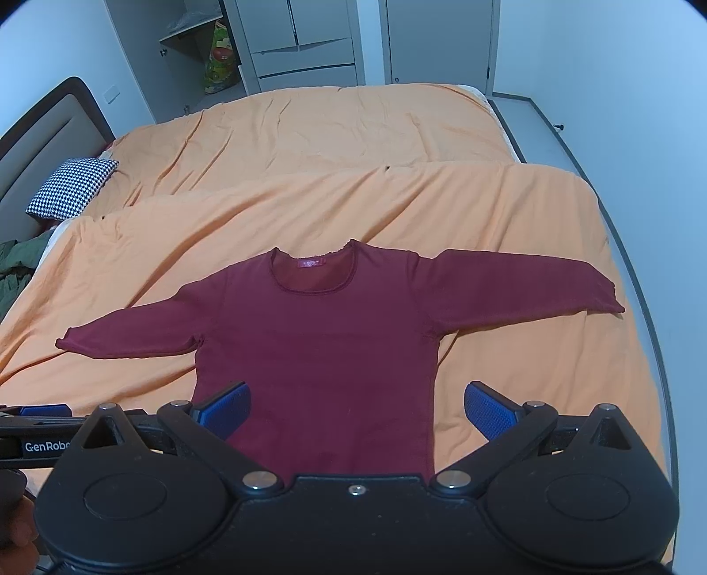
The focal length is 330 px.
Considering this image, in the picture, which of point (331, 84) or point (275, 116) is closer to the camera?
point (275, 116)

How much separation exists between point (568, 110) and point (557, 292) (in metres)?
1.997

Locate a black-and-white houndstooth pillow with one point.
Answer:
(71,186)

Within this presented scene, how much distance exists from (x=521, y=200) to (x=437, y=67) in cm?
213.7

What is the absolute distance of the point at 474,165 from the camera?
717 millimetres

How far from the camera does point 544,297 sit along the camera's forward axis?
0.512m

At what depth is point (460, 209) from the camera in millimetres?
654

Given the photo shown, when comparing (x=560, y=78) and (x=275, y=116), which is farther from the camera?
(x=560, y=78)

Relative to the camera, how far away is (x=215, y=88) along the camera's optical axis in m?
2.380

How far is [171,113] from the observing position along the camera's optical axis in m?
2.190

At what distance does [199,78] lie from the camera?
235.2cm

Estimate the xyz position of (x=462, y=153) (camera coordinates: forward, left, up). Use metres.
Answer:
(0.934, -0.318, 0.474)

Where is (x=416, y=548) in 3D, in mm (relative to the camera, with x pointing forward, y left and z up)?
(42, -9, -38)

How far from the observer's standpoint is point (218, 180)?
1.020 m

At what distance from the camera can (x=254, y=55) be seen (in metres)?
1.935

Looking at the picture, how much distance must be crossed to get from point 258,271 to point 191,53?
3.038m

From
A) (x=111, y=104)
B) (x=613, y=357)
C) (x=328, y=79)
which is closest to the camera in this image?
(x=613, y=357)

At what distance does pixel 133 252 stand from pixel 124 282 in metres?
0.094

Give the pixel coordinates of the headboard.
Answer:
(39,128)
